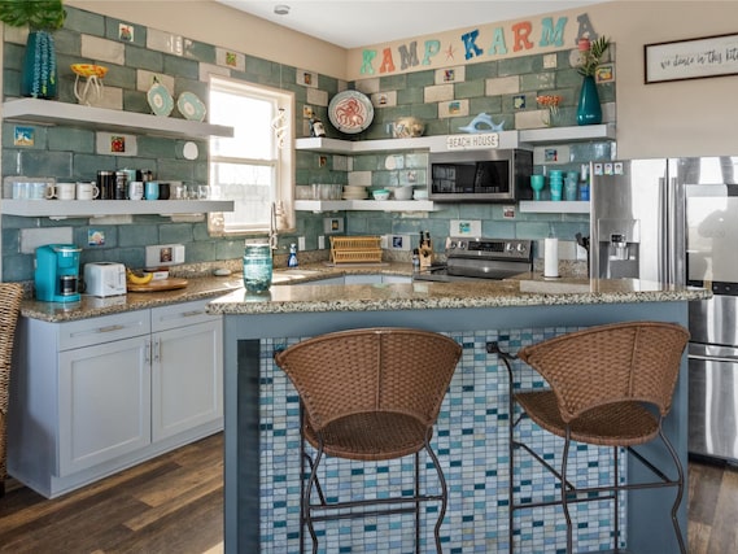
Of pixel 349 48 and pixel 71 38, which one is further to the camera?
pixel 349 48

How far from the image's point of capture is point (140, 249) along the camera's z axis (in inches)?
157

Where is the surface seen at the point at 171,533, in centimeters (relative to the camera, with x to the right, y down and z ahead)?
(-84, 109, 271)

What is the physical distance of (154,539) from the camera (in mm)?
2661

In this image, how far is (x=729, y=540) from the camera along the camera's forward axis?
2.65 metres

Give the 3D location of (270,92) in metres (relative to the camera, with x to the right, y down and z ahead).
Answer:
(-0.76, -1.41, 4.87)

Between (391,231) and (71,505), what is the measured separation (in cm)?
331

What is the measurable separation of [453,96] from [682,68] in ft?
5.50

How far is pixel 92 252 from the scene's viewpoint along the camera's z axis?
3.71 meters

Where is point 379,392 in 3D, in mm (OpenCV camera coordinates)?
(30, 338, 1860)

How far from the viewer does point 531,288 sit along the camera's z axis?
2.34 metres

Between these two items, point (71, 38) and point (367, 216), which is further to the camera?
point (367, 216)

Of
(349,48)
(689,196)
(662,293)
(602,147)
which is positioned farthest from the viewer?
(349,48)

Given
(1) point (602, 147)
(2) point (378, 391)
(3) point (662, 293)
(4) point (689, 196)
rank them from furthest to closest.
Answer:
1. (1) point (602, 147)
2. (4) point (689, 196)
3. (3) point (662, 293)
4. (2) point (378, 391)

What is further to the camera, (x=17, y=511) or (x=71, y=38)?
(x=71, y=38)

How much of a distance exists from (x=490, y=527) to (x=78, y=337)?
81.2 inches

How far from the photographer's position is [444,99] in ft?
16.8

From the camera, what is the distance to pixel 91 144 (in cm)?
366

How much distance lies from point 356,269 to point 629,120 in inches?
87.0

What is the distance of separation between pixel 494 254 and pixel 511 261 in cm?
14

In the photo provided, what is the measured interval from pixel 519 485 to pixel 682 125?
2.85 metres

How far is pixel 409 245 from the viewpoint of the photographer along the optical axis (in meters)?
5.39

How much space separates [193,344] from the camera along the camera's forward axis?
12.0 ft
